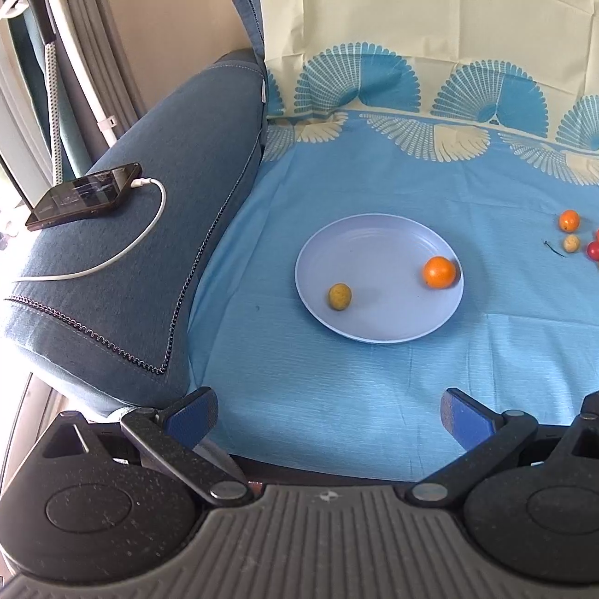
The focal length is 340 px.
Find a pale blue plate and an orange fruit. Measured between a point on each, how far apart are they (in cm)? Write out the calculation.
Pale blue plate: at (364, 239), depth ~ 44.7 cm
Orange fruit: at (439, 272), depth ~ 38.2 cm
Gap across the image ~ 9.5 cm
Depth gap = 44.7 - 38.2 = 6.5 cm
Distance = sqrt(gap across the image**2 + depth gap**2) = sqrt(9.5**2 + 6.5**2) = 11.5 cm
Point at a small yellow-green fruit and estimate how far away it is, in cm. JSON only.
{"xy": [339, 296], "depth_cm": 38.0}
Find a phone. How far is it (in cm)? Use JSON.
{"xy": [83, 196], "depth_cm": 29.5}
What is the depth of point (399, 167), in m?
0.54
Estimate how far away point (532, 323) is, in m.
0.36
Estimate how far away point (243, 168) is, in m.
0.53
